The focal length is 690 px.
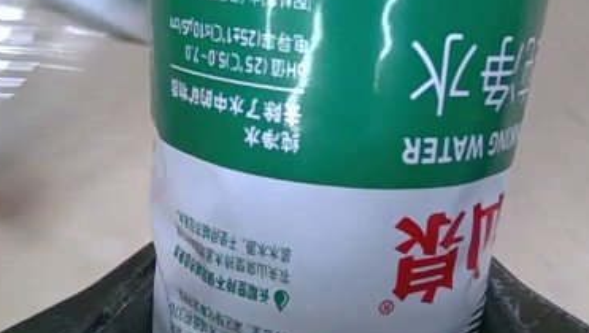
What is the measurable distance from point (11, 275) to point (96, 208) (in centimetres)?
4.3

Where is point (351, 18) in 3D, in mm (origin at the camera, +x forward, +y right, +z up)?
(75, 6, 17)

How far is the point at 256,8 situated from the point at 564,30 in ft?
0.645

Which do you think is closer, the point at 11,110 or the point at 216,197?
the point at 216,197

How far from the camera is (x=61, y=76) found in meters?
0.266

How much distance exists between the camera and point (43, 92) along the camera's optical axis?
267 mm

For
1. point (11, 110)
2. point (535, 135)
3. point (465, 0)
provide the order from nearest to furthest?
point (465, 0) < point (535, 135) < point (11, 110)

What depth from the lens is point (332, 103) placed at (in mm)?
79

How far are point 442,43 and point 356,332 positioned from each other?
0.126 ft

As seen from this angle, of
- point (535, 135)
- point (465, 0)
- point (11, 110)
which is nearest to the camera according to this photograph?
point (465, 0)

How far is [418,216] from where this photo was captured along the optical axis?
85 mm

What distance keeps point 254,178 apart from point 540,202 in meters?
0.193

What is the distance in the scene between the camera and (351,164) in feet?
0.265

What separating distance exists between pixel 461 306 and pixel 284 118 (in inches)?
1.50

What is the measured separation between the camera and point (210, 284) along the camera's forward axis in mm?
92

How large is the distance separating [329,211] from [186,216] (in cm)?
2.1

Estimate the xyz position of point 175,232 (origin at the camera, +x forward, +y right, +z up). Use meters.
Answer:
(0.096, -0.016, -0.009)

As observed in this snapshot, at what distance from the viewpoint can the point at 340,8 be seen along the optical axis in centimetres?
7.5

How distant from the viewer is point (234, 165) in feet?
0.278

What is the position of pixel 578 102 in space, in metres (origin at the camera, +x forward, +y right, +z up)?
(0.244, 0.106, 0.024)

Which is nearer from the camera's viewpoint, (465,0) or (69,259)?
(465,0)

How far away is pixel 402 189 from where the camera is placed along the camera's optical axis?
82 mm

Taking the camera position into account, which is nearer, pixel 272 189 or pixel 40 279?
pixel 272 189
